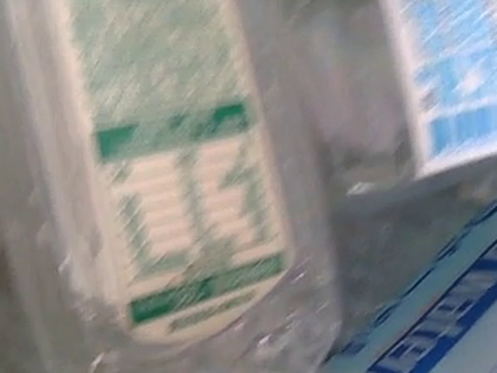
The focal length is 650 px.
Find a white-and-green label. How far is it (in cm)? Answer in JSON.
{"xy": [190, 198], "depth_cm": 10.2}
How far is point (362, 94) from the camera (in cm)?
13.2
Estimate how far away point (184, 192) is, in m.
0.10
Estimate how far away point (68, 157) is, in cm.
9.7
